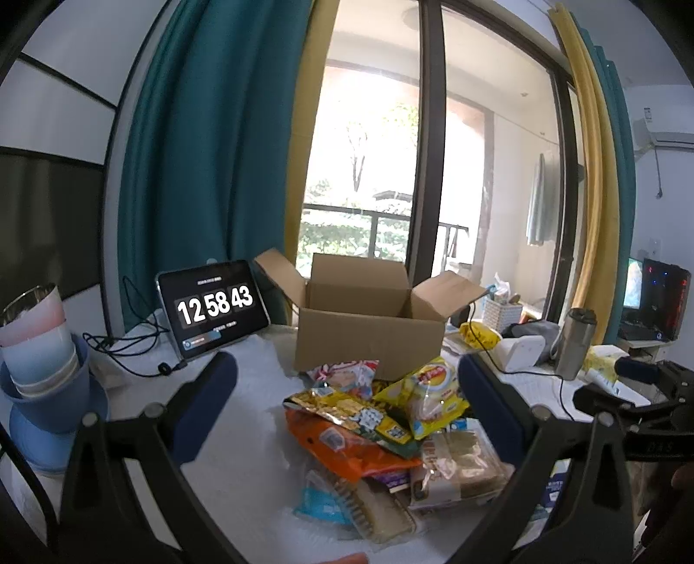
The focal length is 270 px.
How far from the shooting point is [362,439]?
226 mm

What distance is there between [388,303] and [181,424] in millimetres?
664

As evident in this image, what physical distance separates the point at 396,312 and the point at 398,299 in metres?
0.04

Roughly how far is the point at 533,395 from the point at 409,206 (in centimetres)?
65.5

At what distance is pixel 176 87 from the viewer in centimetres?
40.8

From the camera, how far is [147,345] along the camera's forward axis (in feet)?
1.43

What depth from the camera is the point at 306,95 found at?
0.50m

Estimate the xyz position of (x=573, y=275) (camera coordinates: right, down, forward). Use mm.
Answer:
(1105, -27, 934)

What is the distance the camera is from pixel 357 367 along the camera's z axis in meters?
0.39

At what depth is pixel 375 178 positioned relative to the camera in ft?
2.55

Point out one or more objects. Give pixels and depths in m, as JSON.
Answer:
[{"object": "open cardboard box", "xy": [369, 336], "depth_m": 0.451}, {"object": "table", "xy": [243, 451], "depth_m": 0.266}]

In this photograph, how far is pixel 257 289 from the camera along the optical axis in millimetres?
632

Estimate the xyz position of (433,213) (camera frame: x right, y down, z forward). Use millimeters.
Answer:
(271, -205, 759)

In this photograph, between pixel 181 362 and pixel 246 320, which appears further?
pixel 246 320

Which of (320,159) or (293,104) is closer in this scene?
(293,104)

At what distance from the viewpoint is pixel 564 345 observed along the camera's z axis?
45.6 cm

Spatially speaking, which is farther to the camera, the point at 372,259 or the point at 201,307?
the point at 372,259

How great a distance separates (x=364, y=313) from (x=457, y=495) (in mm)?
548
